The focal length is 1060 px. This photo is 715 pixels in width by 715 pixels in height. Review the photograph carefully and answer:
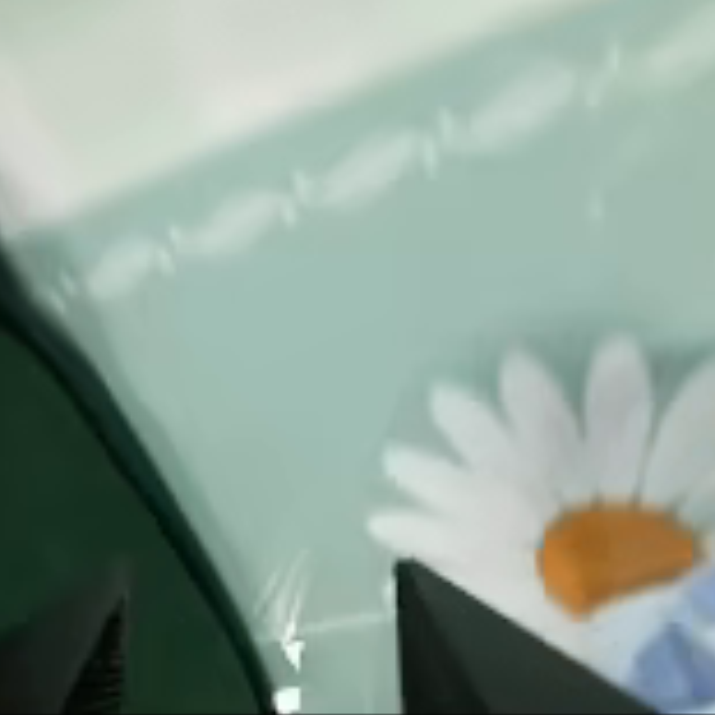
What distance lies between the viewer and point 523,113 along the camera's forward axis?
23.3cm

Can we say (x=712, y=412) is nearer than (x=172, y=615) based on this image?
Yes

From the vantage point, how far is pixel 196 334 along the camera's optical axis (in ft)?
0.903

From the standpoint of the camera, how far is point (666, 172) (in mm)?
231

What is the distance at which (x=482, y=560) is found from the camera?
28.2 cm

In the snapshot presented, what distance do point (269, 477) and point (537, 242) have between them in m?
0.098

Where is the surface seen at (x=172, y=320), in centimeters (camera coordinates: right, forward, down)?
(-4.8, 27.5, -1.0)

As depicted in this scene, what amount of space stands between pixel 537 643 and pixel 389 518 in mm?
128

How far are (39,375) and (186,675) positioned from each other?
0.106 metres

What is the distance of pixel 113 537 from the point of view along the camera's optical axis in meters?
0.307

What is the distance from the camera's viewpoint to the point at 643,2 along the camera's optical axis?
220 millimetres

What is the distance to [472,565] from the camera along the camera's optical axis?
28.3 cm

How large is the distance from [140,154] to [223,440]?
0.262 feet

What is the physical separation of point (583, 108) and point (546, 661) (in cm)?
12.6

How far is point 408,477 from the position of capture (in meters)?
0.277

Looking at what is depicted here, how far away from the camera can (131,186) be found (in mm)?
263

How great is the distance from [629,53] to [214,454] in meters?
0.145

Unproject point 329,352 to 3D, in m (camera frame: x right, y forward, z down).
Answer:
(-0.007, 0.268, -0.001)

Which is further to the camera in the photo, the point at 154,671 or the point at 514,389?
the point at 154,671

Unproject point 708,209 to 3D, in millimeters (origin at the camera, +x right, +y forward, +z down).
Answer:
(73, 232, -31)
